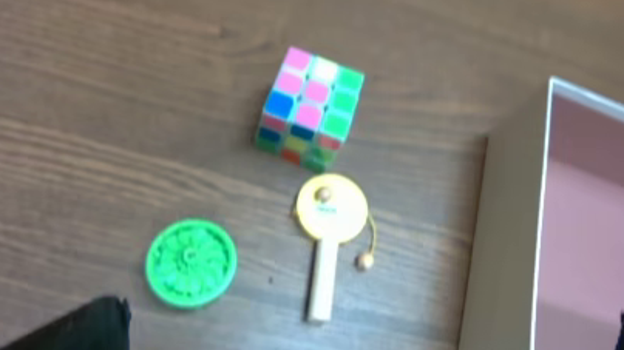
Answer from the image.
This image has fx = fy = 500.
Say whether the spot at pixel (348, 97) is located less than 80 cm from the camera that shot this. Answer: yes
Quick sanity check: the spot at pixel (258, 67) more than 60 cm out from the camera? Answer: no
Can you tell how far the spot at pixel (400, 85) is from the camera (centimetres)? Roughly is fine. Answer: 42 cm
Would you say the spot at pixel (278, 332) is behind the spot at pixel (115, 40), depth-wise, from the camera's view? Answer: no
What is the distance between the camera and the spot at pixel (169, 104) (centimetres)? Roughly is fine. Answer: 37 cm
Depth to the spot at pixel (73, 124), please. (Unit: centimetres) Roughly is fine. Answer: 35 cm
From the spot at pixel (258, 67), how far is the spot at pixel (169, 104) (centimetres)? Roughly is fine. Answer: 7 cm
